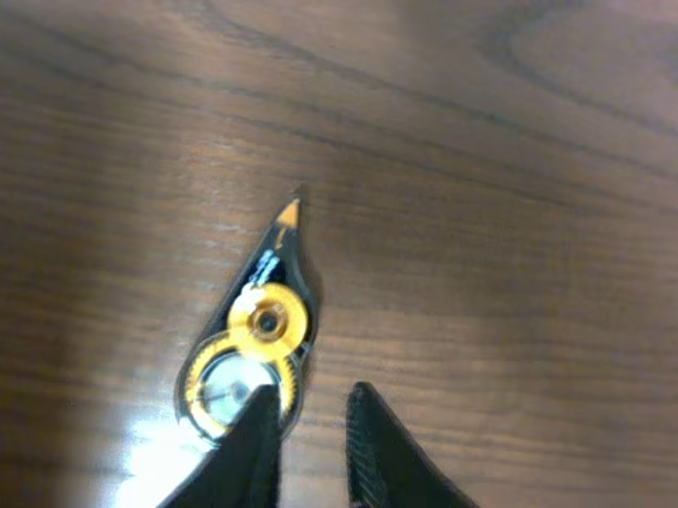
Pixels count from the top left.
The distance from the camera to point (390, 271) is 19 cm.
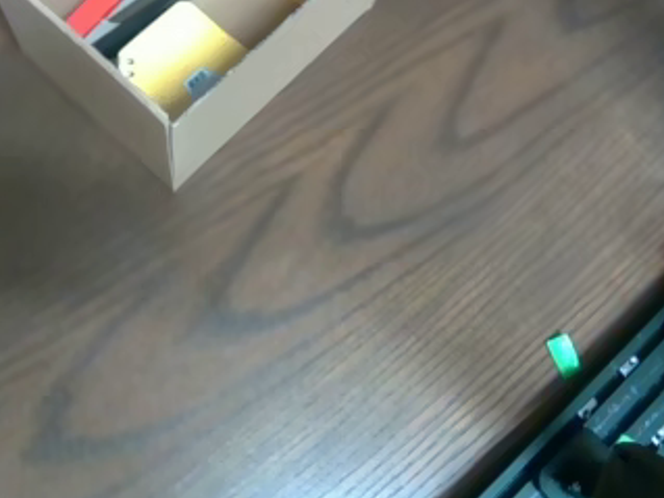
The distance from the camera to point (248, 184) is 42 cm.
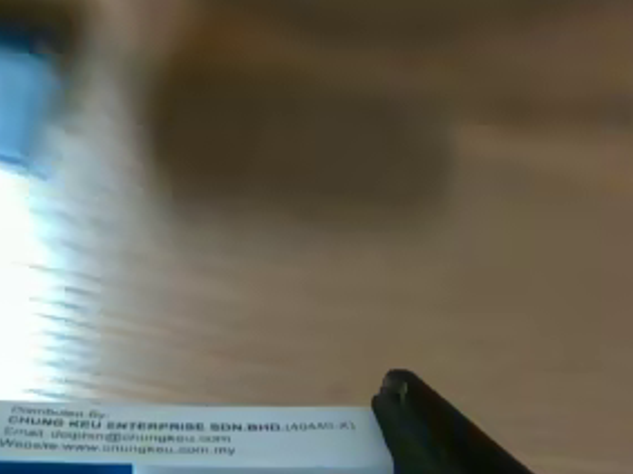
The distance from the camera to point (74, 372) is 15 cm.
